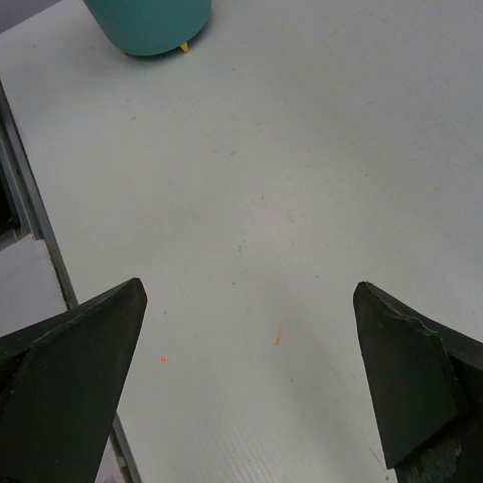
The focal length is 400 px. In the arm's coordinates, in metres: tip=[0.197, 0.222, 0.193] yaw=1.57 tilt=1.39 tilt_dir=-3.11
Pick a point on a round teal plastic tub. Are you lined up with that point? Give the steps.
Round teal plastic tub: pixel (142, 27)
Going straight down, the gripper lands at: (299, 378)
Gap right in the picture ≈ -0.158 m
Gap up in the picture ≈ 0.380 m
Picture right, in the arm's axes = (cos(yaw), sin(yaw)) = (cos(1.57), sin(1.57)) = (0.001, 1.000)
Picture up, in the arm's axes = (-sin(yaw), cos(yaw)) = (-1.000, 0.001)
Move = gap right × picture right + gap up × picture up = -0.158 × (0.001, 1.000) + 0.380 × (-1.000, 0.001) = (-0.380, -0.158) m
Target = tip + move = (0.197, 0.222) + (-0.380, -0.158) = (-0.183, 0.064) m
Distance to move = √((-0.380)² + (-0.158)²) = 0.412 m
Lined up (within 0.02 m)? 0.412 ≥ 0.02, so no
